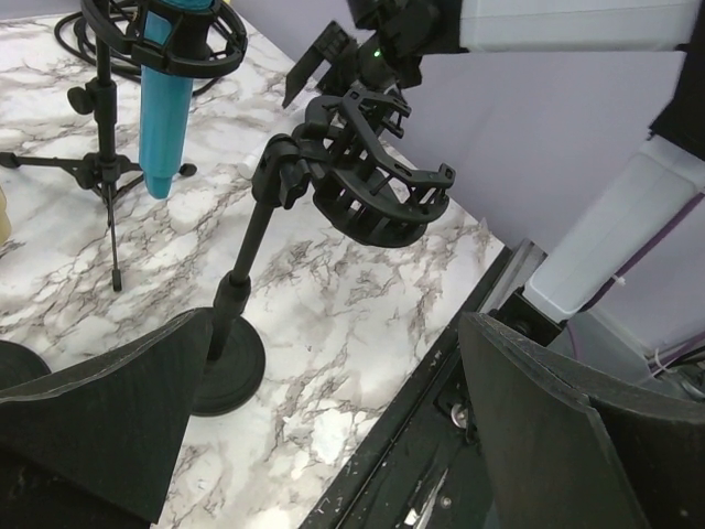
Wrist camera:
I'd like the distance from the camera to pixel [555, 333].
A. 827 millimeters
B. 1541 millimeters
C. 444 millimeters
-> C
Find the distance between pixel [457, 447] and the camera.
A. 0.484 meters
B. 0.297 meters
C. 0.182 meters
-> A
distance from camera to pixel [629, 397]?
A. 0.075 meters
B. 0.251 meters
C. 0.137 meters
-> A
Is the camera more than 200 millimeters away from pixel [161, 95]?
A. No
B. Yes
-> B
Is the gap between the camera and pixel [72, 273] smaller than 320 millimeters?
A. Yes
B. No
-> B
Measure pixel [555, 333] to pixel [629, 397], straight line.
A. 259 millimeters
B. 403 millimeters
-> B
